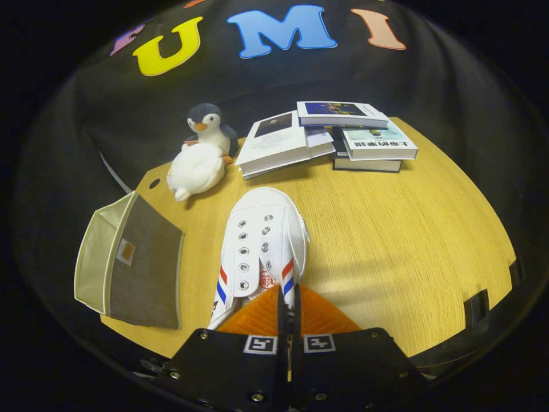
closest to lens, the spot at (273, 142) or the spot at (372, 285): the spot at (372, 285)
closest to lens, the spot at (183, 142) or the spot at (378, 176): the spot at (378, 176)
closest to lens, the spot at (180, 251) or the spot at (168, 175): the spot at (180, 251)
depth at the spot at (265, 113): 0.662 metres
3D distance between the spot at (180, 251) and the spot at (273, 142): 0.353 metres
